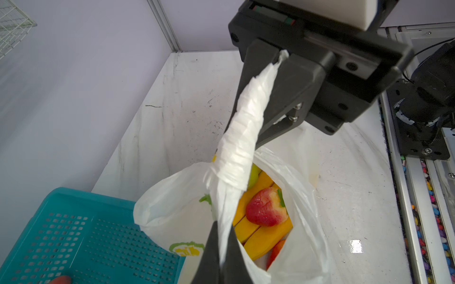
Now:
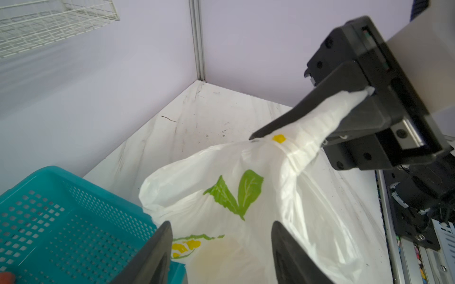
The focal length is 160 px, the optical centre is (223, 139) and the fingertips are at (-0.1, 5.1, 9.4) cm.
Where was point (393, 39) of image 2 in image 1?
out of view
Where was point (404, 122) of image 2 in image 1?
[343, 54]
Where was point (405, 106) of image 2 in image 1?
[335, 39]
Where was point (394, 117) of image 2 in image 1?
[325, 60]
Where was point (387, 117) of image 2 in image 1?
[316, 66]
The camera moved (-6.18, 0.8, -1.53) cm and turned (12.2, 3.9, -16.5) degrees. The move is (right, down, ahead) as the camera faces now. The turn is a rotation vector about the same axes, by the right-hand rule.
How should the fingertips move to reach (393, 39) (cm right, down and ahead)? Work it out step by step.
Match in image 1: out of view, so can't triangulate
Depth by eye ≈ 10.1 cm
Right of the camera ≈ 10.8 cm
Down from the camera ≈ -6.0 cm
Offset = (right, down, depth) − fingertips = (10.8, -6.0, 10.1) − (-0.1, 5.1, 9.4) = (10.9, -11.1, 0.7) cm
If I closed now, would that point be between the fingertips? no
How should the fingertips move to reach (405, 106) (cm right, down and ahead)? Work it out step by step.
Match in image 1: (335, 39)
Lens distortion: small
With the camera's turn undone = (335, 39) rotated by (-12.2, -3.9, 16.5) degrees = (328, 113)
Parallax in x = 328 − 405 = -77 px
Pixels from centre = 328 − 223 = 105 px
Depth = (focal length × move right − pixels from centre × move ahead) ÷ parallax = (160 × (-6.18) − 105 × (-1.53)) ÷ (-77) = (-988.8 − (-160.65)) ÷ (-77) = -828.15 ÷ (-77) = 10.8 cm
Right of the camera ≈ 12.4 cm
Down from the camera ≈ -2.1 cm
Offset = (right, down, depth) − fingertips = (12.4, -2.1, 10.8) − (-0.1, 5.1, 9.4) = (12.5, -7.2, 1.4) cm
If I closed now, would that point be between the fingertips? no
